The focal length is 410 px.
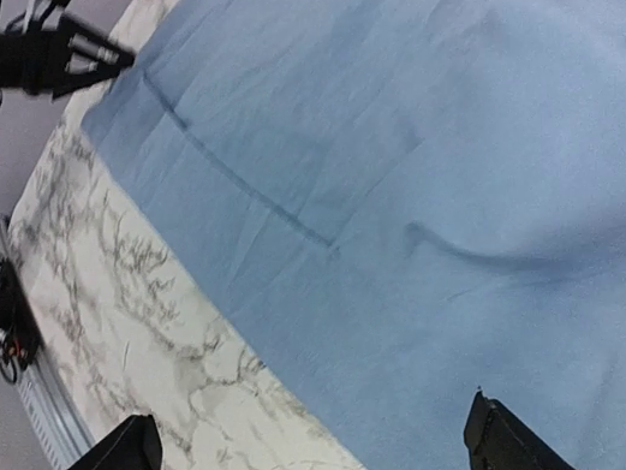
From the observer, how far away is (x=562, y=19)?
0.800 ft

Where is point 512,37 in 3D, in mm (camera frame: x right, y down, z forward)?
(150, -146, 261)

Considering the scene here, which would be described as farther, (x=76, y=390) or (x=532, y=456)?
(x=76, y=390)

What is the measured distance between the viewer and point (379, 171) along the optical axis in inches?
11.16

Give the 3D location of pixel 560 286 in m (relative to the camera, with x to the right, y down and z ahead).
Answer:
(0.150, 0.031, 0.220)

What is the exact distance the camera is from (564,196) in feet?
0.745

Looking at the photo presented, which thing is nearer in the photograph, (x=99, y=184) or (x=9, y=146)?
(x=99, y=184)

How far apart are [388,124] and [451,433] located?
8.41 inches

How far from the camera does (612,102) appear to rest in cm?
22.0

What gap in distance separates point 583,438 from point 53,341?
56.0 centimetres

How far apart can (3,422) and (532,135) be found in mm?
804

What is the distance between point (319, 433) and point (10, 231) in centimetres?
63.2

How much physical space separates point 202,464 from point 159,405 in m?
0.070

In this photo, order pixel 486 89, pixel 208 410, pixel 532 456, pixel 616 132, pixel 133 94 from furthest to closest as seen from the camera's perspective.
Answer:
pixel 133 94, pixel 208 410, pixel 486 89, pixel 616 132, pixel 532 456

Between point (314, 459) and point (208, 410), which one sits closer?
point (314, 459)

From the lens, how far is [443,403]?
0.238 meters

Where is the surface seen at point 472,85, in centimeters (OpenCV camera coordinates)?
(11.5, -10.6, 26.8)

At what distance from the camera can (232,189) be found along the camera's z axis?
1.130 feet

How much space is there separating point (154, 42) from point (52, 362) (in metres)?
0.435

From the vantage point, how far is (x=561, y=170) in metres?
0.230

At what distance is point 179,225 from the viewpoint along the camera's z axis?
1.201ft

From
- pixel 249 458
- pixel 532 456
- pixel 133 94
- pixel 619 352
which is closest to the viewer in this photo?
pixel 532 456

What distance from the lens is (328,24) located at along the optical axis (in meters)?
0.342
